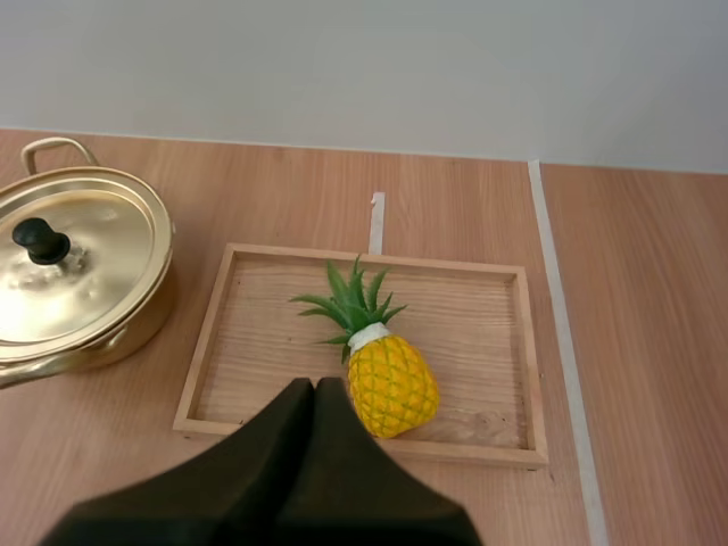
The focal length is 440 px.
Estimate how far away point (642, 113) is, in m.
0.422
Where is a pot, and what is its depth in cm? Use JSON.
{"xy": [87, 278], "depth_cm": 31.3}
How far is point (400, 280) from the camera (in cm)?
39.2
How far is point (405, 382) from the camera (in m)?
0.286
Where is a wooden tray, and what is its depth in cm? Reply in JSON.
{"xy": [466, 317], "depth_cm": 37.5}
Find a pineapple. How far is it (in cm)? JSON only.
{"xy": [393, 387], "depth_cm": 28.5}
